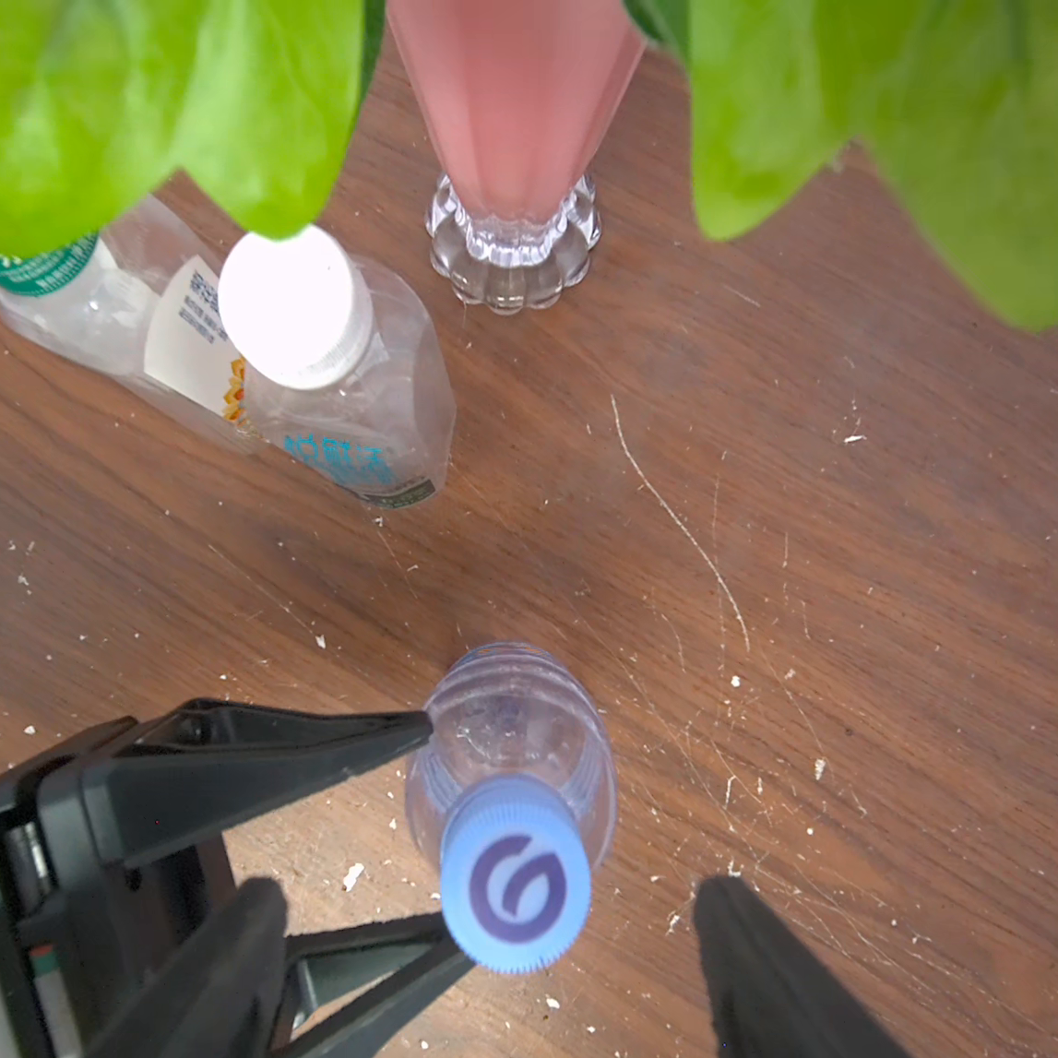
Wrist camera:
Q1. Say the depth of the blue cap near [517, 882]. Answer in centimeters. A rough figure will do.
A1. Roughly 13cm.

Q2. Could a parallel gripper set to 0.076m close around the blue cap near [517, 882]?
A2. Yep.

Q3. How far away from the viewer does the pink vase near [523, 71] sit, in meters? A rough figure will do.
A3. Roughly 0.18m.

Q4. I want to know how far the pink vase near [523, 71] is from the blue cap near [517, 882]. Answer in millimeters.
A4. Roughly 199mm.

